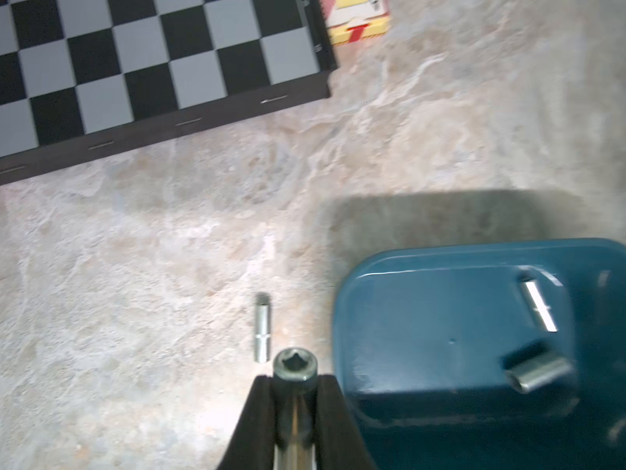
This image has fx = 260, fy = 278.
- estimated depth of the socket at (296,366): 7 cm
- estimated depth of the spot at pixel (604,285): 24 cm
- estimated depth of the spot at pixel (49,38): 21 cm
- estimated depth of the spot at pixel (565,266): 25 cm
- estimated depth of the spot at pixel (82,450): 22 cm
